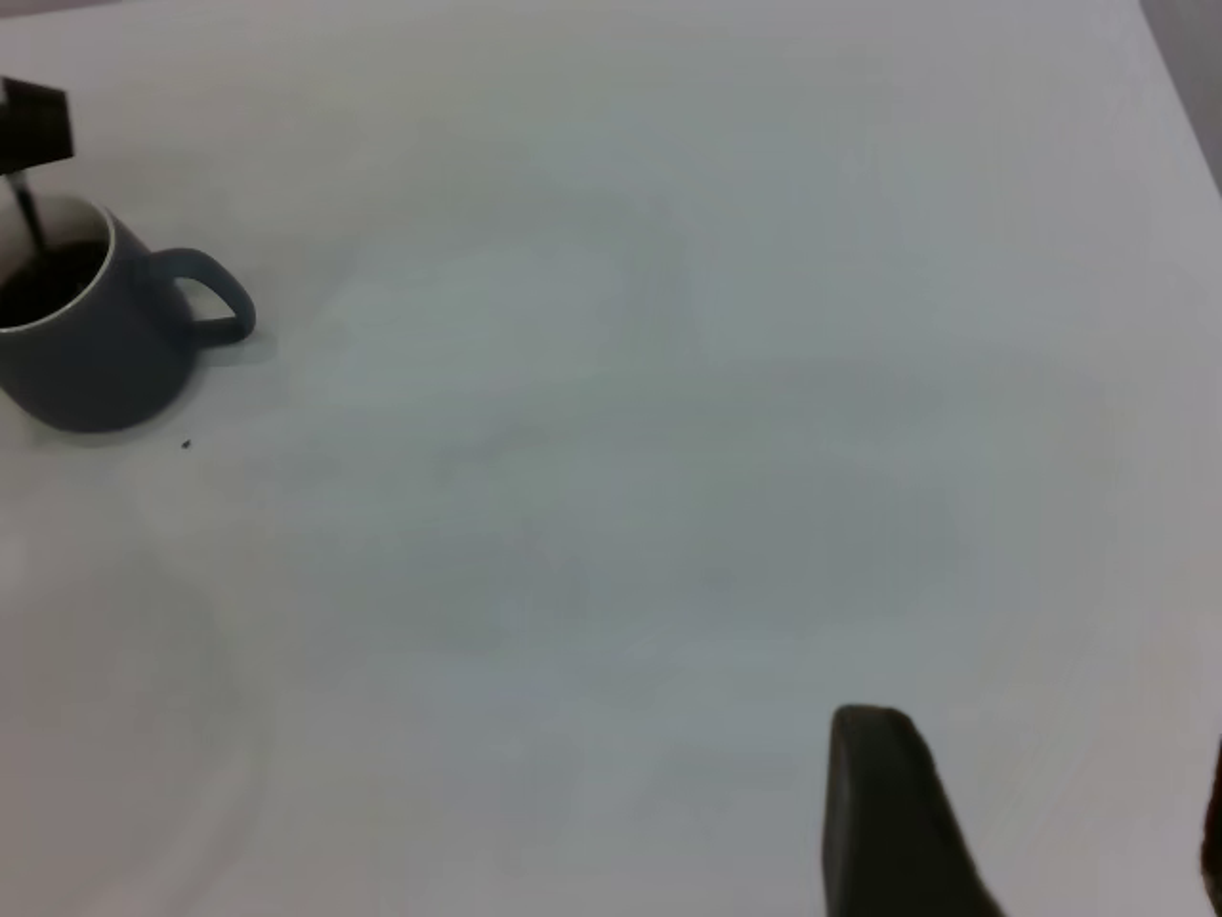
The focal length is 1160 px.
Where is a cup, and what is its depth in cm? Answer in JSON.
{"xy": [96, 362], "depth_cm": 52.2}
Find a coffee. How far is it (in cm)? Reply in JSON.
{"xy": [52, 277], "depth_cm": 55.1}
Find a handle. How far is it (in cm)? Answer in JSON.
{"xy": [176, 262], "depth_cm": 53.6}
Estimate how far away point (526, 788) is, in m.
0.467
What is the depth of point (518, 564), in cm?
51.4
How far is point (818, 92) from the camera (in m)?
0.638
